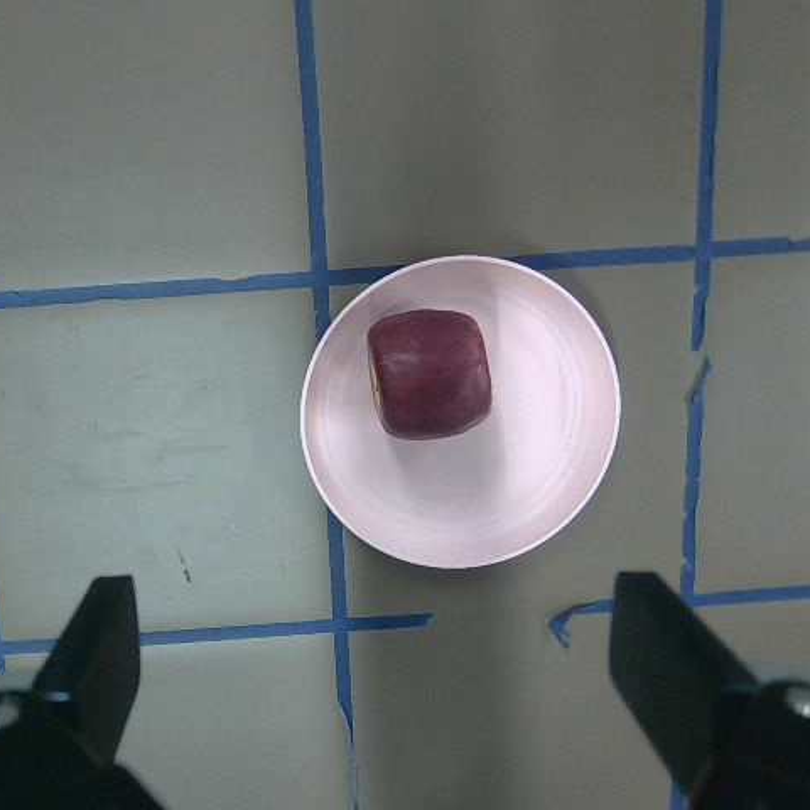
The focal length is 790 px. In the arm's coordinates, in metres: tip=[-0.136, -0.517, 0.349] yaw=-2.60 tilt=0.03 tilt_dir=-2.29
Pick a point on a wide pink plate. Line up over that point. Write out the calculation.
Wide pink plate: pixel (554, 454)
Spot straight below the gripper: (330, 360)
Gap right in the image ~ 0.143 m
Gap up in the image ~ -0.066 m
Image right, in the arm's axes = (cos(yaw), sin(yaw)) = (cos(-2.60), sin(-2.60)) = (-0.857, -0.516)
Image up, in the arm's axes = (-sin(yaw), cos(yaw)) = (0.516, -0.857)
Move = gap right * image right + gap up * image up = 0.143 * (-0.857, -0.516) + (-0.066) * (0.516, -0.857) = (-0.157, -0.017) m
New position = tip + move = (-0.136, -0.517) + (-0.157, -0.017) = (-0.293, -0.534) m
Distance to move = sqrt((-0.157)**2 + (-0.017)**2) = 0.158 m
Lined up before the move (within 0.02 m)? 0.158 >= 0.02, so no
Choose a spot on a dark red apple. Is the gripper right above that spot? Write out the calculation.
Dark red apple: pixel (432, 372)
Spot straight below the gripper: (330, 360)
Gap right in the image ~ 0.054 m
Gap up in the image ~ 0.002 m
Image right, in the arm's axes = (cos(yaw), sin(yaw)) = (cos(-2.60), sin(-2.60)) = (-0.857, -0.516)
Image up, in the arm's axes = (-sin(yaw), cos(yaw)) = (0.516, -0.857)
Move = gap right * image right + gap up * image up = 0.054 * (-0.857, -0.516) + 0.002 * (0.516, -0.857) = (-0.045, -0.030) m
New position = tip + move = (-0.136, -0.517) + (-0.045, -0.030) = (-0.181, -0.547) m
Distance to move = sqrt((-0.045)**2 + (-0.030)**2) = 0.054 m
Lined up (within 0.02 m)? 0.054 >= 0.02, so no
